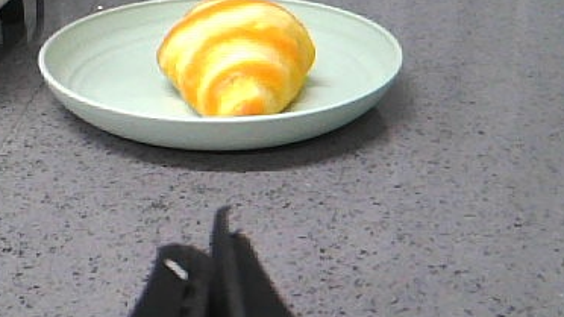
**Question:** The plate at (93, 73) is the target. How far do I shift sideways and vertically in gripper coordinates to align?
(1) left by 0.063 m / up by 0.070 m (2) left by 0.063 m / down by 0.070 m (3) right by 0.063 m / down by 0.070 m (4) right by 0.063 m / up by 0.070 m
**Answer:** 2

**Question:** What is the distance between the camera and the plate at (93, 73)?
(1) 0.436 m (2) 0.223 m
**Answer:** 1

